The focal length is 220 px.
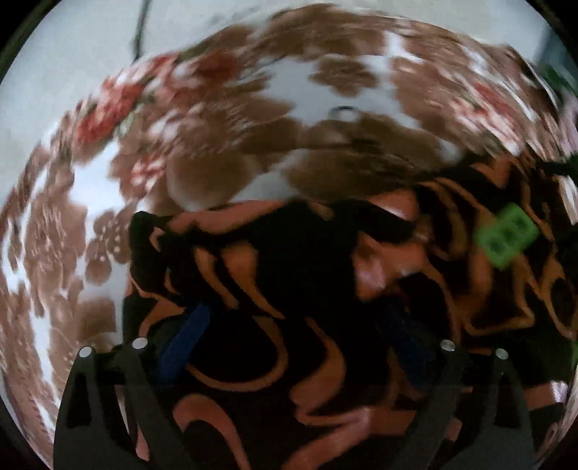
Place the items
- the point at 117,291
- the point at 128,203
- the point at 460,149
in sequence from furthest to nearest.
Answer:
the point at 460,149
the point at 128,203
the point at 117,291

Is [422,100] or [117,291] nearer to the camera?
[117,291]

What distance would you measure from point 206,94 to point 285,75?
0.10 metres

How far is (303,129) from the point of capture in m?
0.20

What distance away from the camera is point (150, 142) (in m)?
0.18

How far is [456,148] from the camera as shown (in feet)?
0.65

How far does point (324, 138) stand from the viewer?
201 millimetres

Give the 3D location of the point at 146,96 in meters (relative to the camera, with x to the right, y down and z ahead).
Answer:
(-0.187, -0.183, 0.195)

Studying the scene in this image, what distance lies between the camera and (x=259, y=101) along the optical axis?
0.21 m

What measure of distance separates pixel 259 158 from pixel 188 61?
20.7cm

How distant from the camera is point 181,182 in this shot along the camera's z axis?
0.579ft

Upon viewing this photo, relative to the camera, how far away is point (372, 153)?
0.20 meters

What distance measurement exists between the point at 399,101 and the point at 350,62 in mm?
85

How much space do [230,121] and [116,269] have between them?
0.600 ft

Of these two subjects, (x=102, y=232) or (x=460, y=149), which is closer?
(x=102, y=232)

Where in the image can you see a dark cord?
(139, 32)

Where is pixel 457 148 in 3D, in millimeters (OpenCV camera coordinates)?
(202, -111, 198)

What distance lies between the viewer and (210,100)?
208 mm
